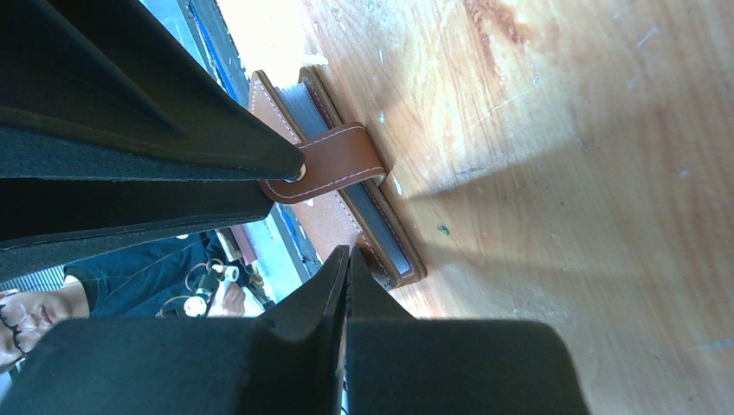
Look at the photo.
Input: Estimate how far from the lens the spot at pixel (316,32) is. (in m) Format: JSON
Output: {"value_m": 0.146}
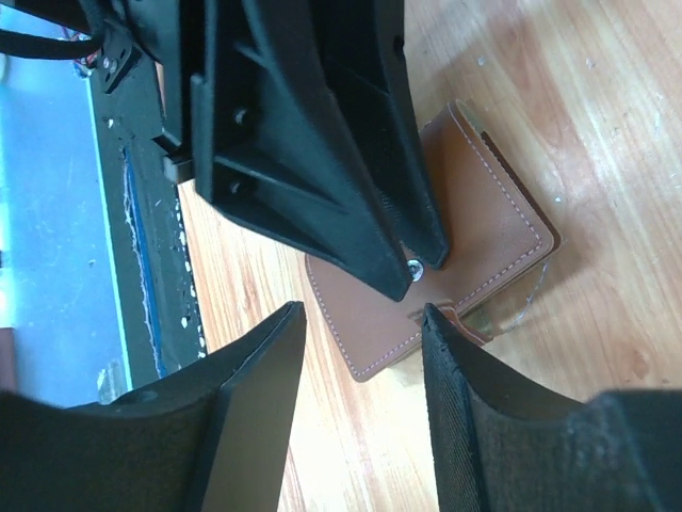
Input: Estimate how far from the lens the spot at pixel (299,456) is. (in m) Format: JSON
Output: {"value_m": 0.262}
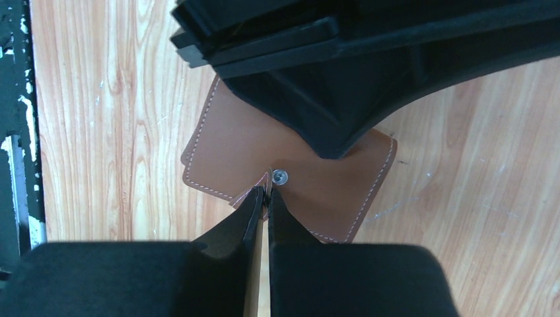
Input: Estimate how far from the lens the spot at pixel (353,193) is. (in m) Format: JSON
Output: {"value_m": 0.157}
